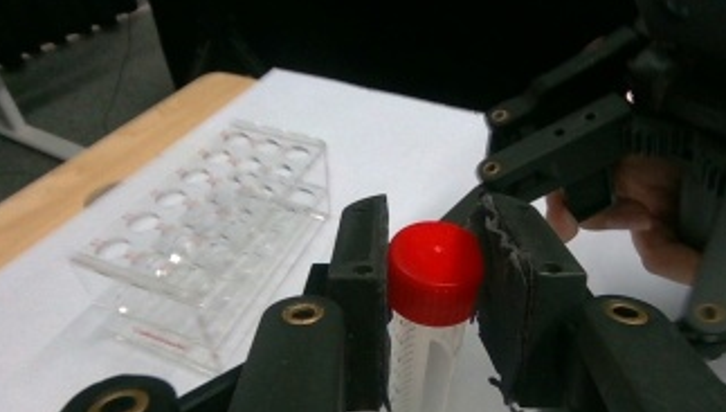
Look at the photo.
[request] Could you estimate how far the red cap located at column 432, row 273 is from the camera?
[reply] It's roughly 8.6 cm from the lens.
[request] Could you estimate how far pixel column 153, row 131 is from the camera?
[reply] It's roughly 53.7 cm from the lens.
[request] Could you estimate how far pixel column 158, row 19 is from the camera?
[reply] It's roughly 137.7 cm from the lens.
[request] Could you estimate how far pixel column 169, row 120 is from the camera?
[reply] It's roughly 55.5 cm from the lens.
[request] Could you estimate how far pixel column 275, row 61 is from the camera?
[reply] It's roughly 147.4 cm from the lens.
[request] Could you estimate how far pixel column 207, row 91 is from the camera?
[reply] It's roughly 60.7 cm from the lens.
